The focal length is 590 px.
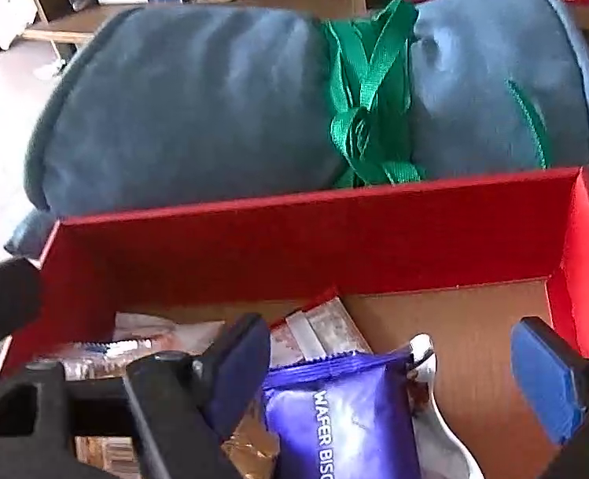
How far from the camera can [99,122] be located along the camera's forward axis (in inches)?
13.18

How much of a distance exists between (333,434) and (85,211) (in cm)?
19.2

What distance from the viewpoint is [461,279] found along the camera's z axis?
30.0 centimetres

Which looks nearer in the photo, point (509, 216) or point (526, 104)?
point (509, 216)

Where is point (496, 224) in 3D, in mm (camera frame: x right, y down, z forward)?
(98, -7, 273)

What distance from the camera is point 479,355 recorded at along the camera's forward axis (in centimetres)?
27.5

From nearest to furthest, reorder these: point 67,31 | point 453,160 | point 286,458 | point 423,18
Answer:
point 286,458
point 453,160
point 423,18
point 67,31

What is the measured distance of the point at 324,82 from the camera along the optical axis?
1.167ft

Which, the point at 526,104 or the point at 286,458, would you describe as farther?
the point at 526,104

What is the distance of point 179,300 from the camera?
1.127 feet

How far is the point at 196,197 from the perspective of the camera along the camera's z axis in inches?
12.75

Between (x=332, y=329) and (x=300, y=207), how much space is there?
0.212 ft

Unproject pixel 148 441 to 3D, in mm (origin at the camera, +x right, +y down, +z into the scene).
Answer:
(-20, 27, 74)

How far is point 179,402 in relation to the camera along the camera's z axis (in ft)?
0.28

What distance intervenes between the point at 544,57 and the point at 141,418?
327 millimetres

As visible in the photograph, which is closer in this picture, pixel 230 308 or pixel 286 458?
pixel 286 458

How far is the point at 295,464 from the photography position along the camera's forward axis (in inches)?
9.50

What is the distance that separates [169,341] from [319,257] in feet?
0.29

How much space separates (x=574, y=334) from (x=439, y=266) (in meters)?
0.08

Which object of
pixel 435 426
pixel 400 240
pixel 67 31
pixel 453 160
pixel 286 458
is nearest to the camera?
pixel 435 426

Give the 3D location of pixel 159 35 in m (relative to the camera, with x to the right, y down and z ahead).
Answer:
(-0.099, -0.140, 0.388)

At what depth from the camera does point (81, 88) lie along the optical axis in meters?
0.34

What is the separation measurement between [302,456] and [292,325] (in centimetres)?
8.2
